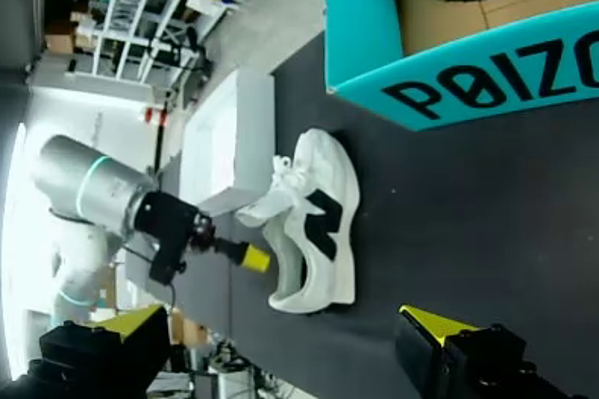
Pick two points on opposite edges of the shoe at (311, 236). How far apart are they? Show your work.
True span ≈ 24.1 cm
Edges: (282, 158), (336, 303)
Span in pixels = √((336 − 282)² + (303 − 158)²) = 155 px
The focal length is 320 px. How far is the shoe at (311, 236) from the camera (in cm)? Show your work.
Distance = focal length × true span ÷ span in pixels = 320 × 24.1 ÷ 155 = 49.8 cm
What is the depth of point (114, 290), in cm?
368.1
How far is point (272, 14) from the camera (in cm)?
244.5
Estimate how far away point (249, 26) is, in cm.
278.0
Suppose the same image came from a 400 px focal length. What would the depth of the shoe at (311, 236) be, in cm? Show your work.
Distance = focal length × true span ÷ span in pixels = 400 × 24.1 ÷ 155 = 62.2 cm
